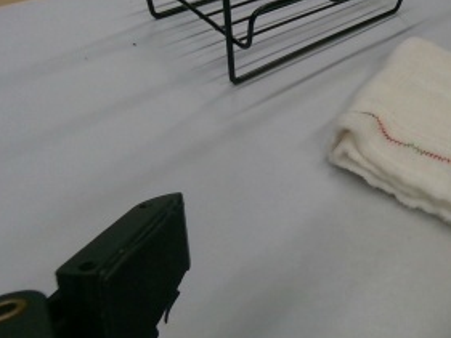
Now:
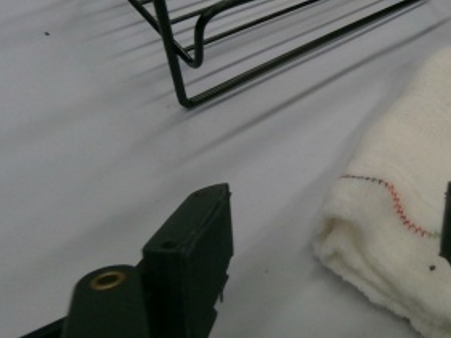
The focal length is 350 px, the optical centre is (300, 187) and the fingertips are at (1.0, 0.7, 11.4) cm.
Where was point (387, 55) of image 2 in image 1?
[371, 49]
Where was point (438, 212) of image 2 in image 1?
[409, 132]
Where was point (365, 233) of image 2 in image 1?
[361, 140]
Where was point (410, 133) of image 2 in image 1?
[388, 88]
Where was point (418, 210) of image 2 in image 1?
[395, 131]
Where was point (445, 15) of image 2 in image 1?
[412, 23]
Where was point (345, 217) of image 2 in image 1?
[348, 128]
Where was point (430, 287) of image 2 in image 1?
[407, 171]
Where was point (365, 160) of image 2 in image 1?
[359, 104]
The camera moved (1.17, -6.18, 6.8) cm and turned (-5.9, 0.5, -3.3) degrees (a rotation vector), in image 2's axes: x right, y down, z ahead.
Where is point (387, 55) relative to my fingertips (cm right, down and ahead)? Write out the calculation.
In image 1: (371, 49)
Lens distortion: small
Without the rotation = (371, 49) rotated by (5.9, -0.5, 3.3) degrees = (380, 10)
Parallax in y = 10 - 55 = -45 px
Pixels from centre = 10 - 187 = -177 px
Depth = (focal length * move down - pixels from centre * move ahead) / parallax = (350 * (-6.18) - (-177) * 6.8) / (-45) = (-2163 - (-1203.6)) / (-45) = -959.4 / (-45) = 21.3 cm
Right of the camera = (x - centre x) * depth / focal length = (387 - 300) * 21.3 / 350 = 5.3 cm
Down from the camera = (y - centre y) * depth / focal length = (55 - 187) * 21.3 / 350 = -8.0 cm
From the fingertips = (right, down, depth) - fingertips = (5.3, -8.0, 21.3) - (1.0, 0.7, 11.4) = (4.3, -8.7, 9.9) cm
Between the fingers? no
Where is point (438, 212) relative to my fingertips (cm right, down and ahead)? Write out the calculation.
In image 1: (409, 132)
Lens distortion: small
Without the rotation = (409, 132) rotated by (5.9, -0.5, 3.3) degrees = (412, 101)
Parallax in y = 101 - 212 = -111 px
Pixels from centre = 101 - 187 = -86 px
Depth = (focal length * move down - pixels from centre * move ahead) / parallax = (350 * (-6.18) - (-86) * 6.8) / (-111) = (-2163 - (-584.8)) / (-111) = -1578.2 / (-111) = 14.2 cm
Right of the camera = (x - centre x) * depth / focal length = (438 - 300) * 14.2 / 350 = 5.6 cm
Down from the camera = (y - centre y) * depth / focal length = (212 - 187) * 14.2 / 350 = 1.0 cm
From the fingertips = (right, down, depth) - fingertips = (5.6, 1.0, 14.2) - (1.0, 0.7, 11.4) = (4.6, 0.3, 2.8) cm
Between the fingers? no
